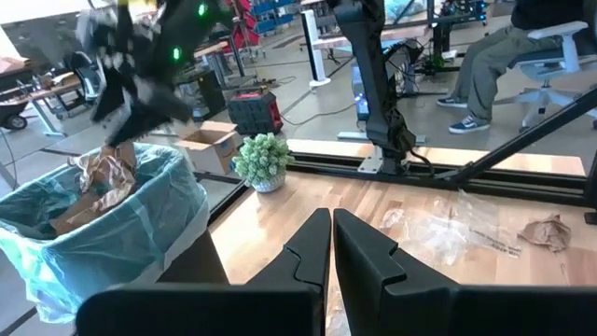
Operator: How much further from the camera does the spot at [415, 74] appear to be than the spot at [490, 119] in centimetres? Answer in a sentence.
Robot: The additional distance from the camera to the spot at [415, 74], beyond the spot at [490, 119], is 101 cm.
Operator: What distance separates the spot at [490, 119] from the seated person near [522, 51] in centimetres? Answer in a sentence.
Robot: distance from the spot at [490, 119] to the seated person near [522, 51] is roughly 53 cm
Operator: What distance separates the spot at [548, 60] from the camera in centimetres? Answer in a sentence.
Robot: The distance between the camera and the spot at [548, 60] comes out to 179 cm.
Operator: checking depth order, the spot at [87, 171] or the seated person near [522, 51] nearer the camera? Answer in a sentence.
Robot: Of the spot at [87, 171] and the seated person near [522, 51], nearest the camera position is the spot at [87, 171].
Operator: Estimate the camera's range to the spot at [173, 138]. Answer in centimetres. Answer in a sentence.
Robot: Measured from the camera, the spot at [173, 138] is 342 cm away.
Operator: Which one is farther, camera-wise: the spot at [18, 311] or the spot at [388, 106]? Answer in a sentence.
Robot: Of the spot at [18, 311] and the spot at [388, 106], the one farther from the camera is the spot at [18, 311].
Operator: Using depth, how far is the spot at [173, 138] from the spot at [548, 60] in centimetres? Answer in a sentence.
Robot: The straight-line distance between the spot at [173, 138] and the spot at [548, 60] is 337 cm.
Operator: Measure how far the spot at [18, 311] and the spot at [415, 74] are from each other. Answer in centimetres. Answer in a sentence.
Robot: distance from the spot at [18, 311] to the spot at [415, 74] is roughly 372 cm
